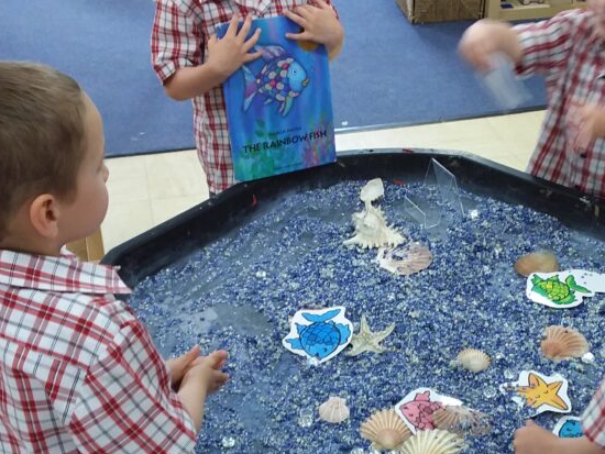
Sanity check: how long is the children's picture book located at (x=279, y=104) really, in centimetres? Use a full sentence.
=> The longest measurement of the children's picture book located at (x=279, y=104) is around 26.7 cm.
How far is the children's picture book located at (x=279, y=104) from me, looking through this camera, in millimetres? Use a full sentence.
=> From where the picture was taken, the children's picture book located at (x=279, y=104) is about 1912 mm away.
